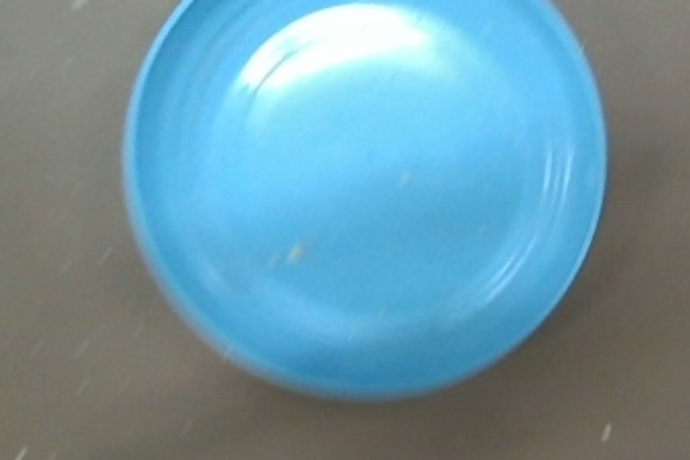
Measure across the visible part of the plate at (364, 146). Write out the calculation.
Real size ≈ 20.0 cm
Edges: (124, 159), (605, 159)
Size in the image = 605 − 124 = 481 px
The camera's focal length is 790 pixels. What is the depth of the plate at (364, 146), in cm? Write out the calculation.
Distance = focal length × real size / size in the image = 790 × 20.0 / 481 = 32.8 cm
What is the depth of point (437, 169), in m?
0.35
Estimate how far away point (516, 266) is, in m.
0.35
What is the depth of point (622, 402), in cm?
38.6
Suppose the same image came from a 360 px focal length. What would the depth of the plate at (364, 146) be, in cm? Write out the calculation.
Distance = focal length × real size / size in the image = 360 × 20.0 / 481 = 15.0 cm
